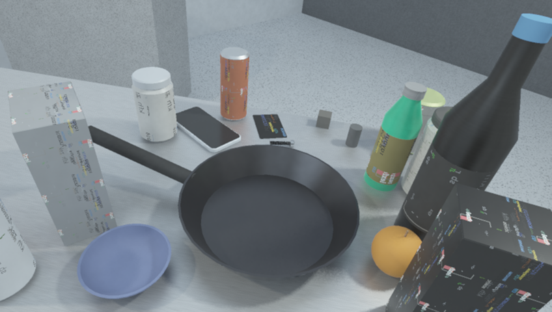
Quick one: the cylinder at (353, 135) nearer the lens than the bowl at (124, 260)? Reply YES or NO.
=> NO
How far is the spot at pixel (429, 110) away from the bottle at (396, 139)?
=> 139 millimetres
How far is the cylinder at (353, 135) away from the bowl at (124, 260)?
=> 427 millimetres
